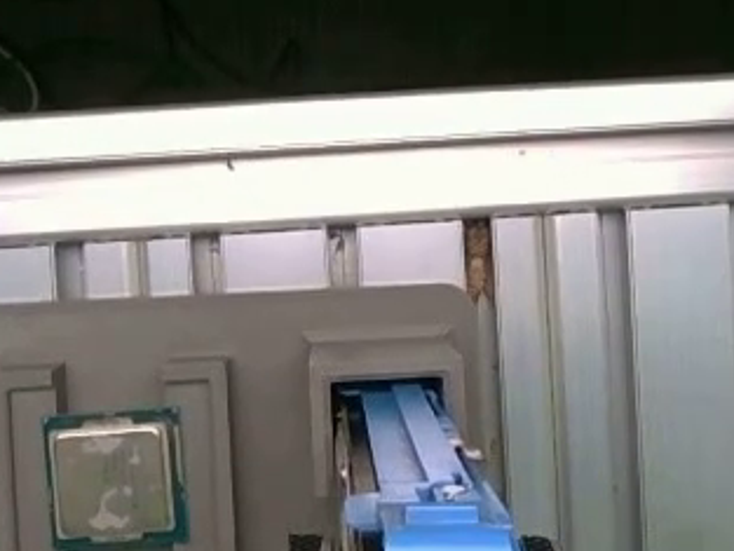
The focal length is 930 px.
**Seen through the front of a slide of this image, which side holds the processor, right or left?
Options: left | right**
left

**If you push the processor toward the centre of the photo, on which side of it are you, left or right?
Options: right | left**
left

